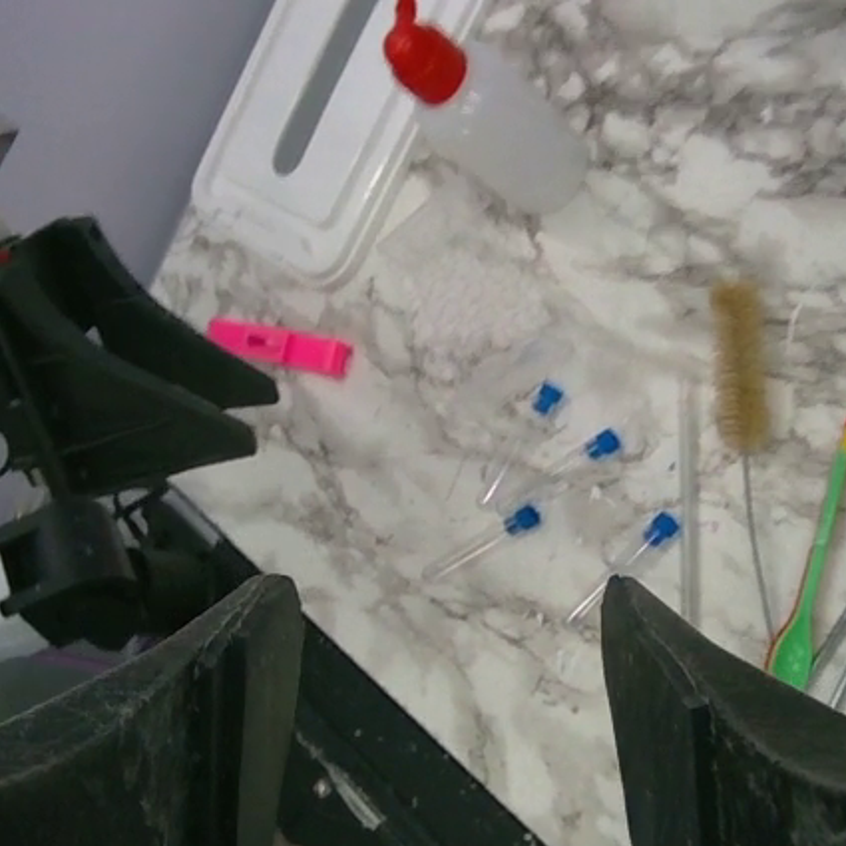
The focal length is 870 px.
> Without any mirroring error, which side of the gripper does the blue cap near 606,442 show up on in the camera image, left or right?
right
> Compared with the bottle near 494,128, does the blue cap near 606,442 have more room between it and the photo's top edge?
yes
